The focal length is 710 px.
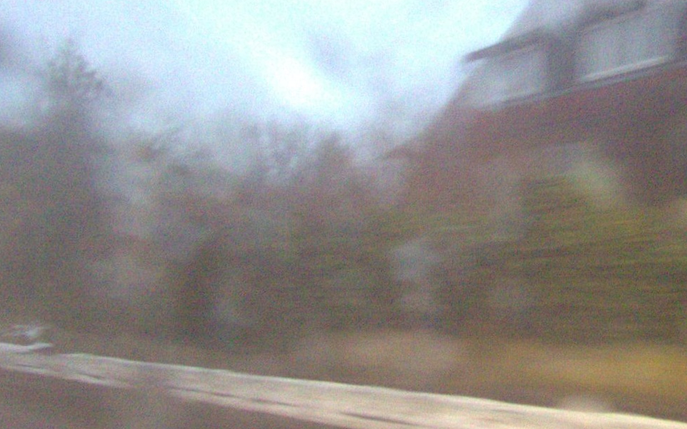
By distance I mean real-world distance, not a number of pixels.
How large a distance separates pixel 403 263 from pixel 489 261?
136 cm

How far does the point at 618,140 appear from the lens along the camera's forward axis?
1067 centimetres

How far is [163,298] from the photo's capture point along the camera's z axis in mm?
13200

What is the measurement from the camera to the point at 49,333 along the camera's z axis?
1753cm

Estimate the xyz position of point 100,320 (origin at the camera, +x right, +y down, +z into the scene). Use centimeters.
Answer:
(-487, 215, 1531)

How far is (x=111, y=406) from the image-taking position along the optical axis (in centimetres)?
1496

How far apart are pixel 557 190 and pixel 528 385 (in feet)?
6.97

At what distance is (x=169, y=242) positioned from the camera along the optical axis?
13.5 m

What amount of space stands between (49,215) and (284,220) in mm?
7097

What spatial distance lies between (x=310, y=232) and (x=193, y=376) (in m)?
2.79

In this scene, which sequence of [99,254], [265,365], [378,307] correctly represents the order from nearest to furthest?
[378,307] → [265,365] → [99,254]

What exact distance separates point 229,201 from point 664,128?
7118 millimetres

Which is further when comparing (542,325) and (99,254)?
(99,254)

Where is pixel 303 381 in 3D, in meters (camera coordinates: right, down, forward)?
(-0.56, 2.35, 10.26)

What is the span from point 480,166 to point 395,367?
2830 millimetres

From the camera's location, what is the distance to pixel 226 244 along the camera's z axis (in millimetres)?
11802

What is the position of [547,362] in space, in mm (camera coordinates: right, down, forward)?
(2212, 1563, 7345)

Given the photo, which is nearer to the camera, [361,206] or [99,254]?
[361,206]

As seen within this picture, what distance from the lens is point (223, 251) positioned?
39.1ft

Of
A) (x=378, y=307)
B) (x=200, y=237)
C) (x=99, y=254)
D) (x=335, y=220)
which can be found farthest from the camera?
(x=99, y=254)

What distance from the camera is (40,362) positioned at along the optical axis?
14.5 m

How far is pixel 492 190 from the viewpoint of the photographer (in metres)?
9.27

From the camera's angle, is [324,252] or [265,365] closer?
[324,252]
